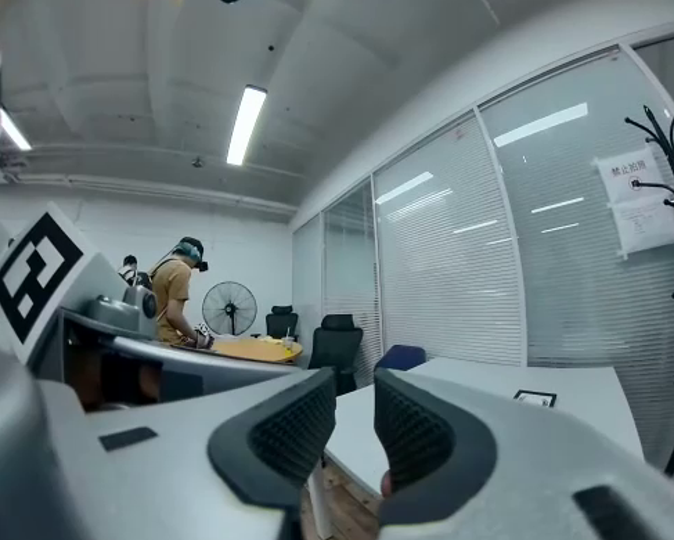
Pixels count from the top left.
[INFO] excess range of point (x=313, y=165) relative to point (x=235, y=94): 42.9 inches
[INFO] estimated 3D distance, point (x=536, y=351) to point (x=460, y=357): 18.0 inches
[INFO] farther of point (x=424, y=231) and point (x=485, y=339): Point (x=424, y=231)
